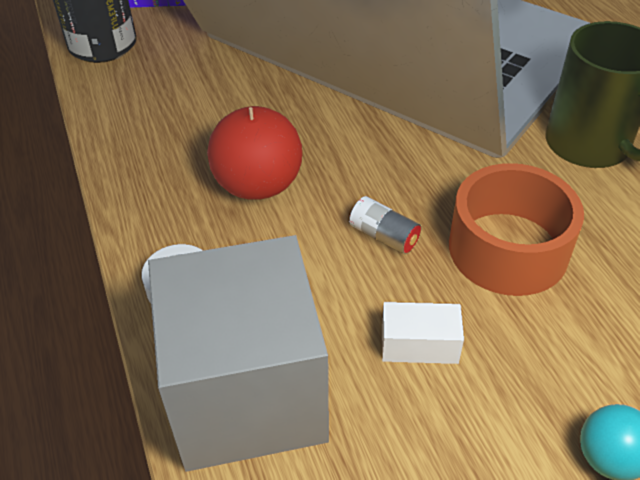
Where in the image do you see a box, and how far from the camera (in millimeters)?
(239, 352), 407 millimeters

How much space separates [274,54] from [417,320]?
13.47 inches

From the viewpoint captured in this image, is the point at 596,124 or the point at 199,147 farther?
the point at 199,147

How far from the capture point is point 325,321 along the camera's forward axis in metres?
0.54

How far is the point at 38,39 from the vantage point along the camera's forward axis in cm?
205.9

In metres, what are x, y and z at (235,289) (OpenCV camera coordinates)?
(-0.049, 0.028, 0.436)

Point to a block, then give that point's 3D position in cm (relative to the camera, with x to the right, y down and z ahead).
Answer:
(422, 333), at (6.8, 6.2, 50.0)

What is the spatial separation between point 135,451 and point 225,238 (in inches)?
30.11

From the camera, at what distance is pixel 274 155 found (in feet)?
1.90

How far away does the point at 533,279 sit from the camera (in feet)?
1.78

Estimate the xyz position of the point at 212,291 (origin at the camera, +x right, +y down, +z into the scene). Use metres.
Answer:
(-0.062, 0.030, 0.435)

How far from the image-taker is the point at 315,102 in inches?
28.06

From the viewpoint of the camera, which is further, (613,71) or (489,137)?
(489,137)

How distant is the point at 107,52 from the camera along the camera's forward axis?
2.454 feet

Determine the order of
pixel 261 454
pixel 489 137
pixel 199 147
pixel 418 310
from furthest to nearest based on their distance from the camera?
pixel 199 147
pixel 489 137
pixel 418 310
pixel 261 454

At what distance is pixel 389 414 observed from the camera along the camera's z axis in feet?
1.61

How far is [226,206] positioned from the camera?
2.039 feet

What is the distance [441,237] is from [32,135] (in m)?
1.44

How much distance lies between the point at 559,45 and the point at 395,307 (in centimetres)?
38.2
